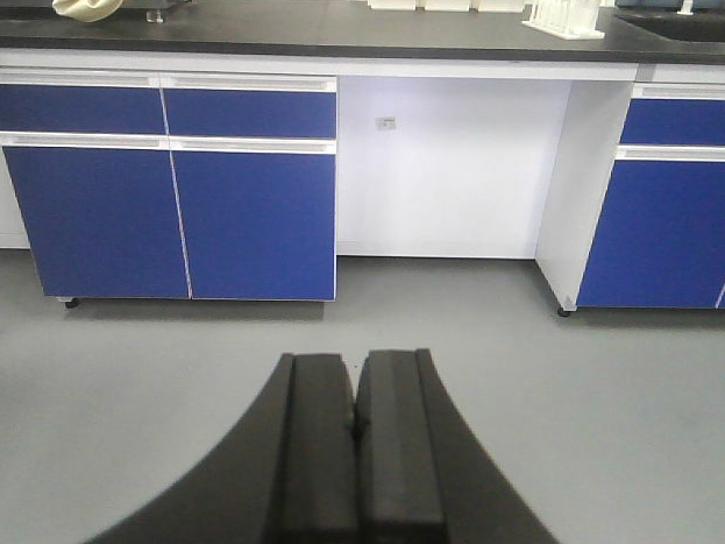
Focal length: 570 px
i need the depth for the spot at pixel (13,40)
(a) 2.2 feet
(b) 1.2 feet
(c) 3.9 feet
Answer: c
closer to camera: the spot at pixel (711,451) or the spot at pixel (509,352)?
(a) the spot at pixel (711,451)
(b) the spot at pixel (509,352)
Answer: a
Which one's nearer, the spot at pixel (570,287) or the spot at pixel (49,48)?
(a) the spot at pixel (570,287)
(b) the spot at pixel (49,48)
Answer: b
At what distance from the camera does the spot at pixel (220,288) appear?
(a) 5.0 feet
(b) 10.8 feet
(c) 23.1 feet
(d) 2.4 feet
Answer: a
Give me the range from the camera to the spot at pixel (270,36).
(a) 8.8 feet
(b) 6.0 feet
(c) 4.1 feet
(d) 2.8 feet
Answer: c
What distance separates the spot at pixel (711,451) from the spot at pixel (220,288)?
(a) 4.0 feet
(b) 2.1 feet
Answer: a
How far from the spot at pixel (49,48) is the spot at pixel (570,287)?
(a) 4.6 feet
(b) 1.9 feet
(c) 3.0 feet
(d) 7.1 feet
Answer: a
